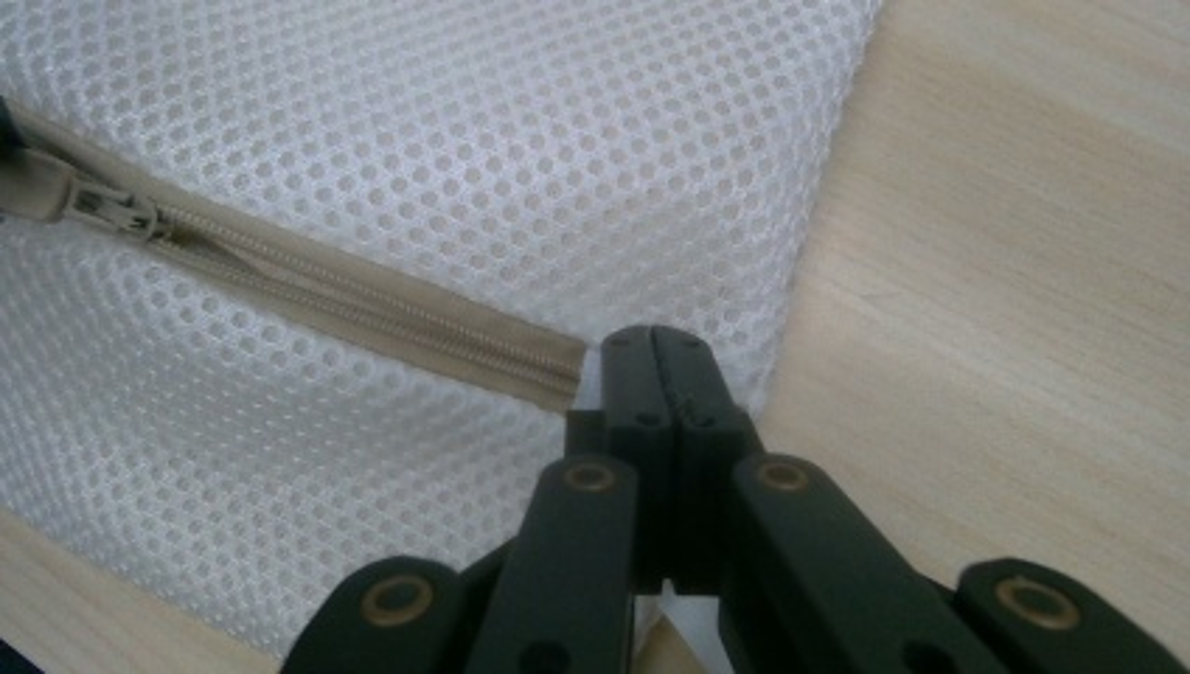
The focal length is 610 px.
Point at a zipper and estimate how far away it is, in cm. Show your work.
Pixel: (329, 287)
Edge pixels: (267, 308), (297, 235)
Span in the image = √((297 − 267)² + (308 − 235)²) = 79 px
True span ≈ 1.3 cm
Distance from the camera = focal length × true span ÷ span in the image = 610 × 1.3 ÷ 79 = 10.0 cm
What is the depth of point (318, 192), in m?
0.101
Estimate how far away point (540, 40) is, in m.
0.121
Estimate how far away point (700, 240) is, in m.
0.096
